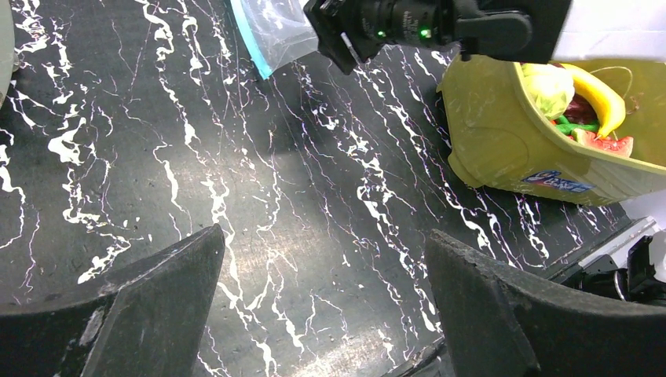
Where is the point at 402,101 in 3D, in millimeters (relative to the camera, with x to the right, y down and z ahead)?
(124, -148, 558)

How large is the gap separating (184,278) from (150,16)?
476 millimetres

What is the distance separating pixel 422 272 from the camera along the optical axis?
1.454 ft

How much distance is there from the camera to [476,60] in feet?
1.590

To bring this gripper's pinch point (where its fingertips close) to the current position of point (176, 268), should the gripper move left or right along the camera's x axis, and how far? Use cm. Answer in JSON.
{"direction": "left", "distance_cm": 4.5}

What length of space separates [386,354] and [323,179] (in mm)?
223

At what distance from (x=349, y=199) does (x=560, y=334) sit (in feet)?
1.276

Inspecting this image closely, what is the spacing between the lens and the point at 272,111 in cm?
46.2

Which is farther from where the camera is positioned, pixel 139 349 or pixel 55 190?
pixel 55 190

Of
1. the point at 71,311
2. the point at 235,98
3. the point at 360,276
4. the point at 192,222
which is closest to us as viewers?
the point at 71,311

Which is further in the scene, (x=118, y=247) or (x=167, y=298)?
(x=118, y=247)

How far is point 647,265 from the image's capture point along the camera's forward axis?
0.413 m

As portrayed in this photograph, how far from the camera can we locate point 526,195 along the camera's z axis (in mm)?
574

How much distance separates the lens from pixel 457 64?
0.531 meters

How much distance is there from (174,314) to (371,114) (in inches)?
18.24

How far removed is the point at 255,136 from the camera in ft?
1.436

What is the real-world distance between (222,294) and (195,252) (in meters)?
0.254

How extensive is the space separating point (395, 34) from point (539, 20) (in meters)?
0.127

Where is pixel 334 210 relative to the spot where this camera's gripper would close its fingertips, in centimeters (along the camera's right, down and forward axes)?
(1.1, 0.5, 28.5)

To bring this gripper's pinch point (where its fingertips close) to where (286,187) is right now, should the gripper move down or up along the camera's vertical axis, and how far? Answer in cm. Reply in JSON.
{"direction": "up", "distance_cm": 2.4}

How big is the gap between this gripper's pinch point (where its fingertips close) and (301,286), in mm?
249

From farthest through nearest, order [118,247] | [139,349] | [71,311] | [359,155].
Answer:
1. [359,155]
2. [118,247]
3. [139,349]
4. [71,311]

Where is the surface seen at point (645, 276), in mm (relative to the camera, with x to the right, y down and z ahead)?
(391, 104, 411)

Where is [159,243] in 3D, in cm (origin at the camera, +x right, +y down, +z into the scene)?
(-17.3, 5.4, 34.9)

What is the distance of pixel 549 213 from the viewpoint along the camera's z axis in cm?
57.5

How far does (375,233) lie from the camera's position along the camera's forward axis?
44.1cm
